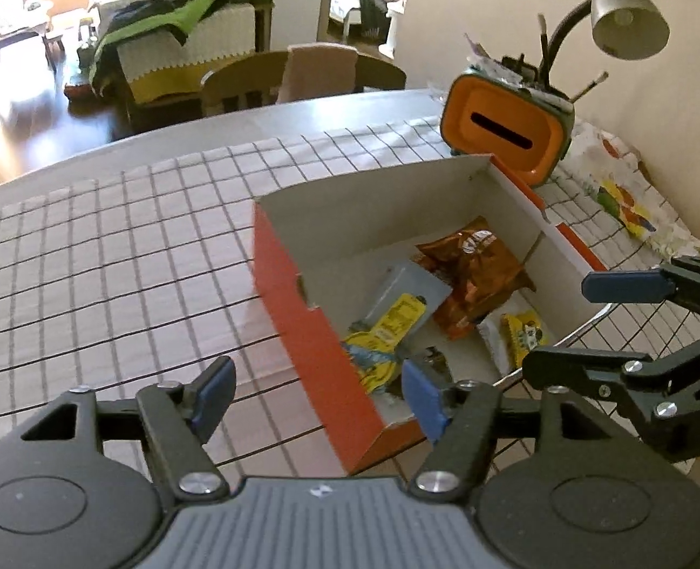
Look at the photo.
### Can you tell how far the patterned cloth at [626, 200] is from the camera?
61.1 centimeters

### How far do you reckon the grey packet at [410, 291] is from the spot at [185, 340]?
21.4 centimeters

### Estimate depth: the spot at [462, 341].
38.7 centimeters

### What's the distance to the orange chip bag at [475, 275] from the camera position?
35.6 centimeters

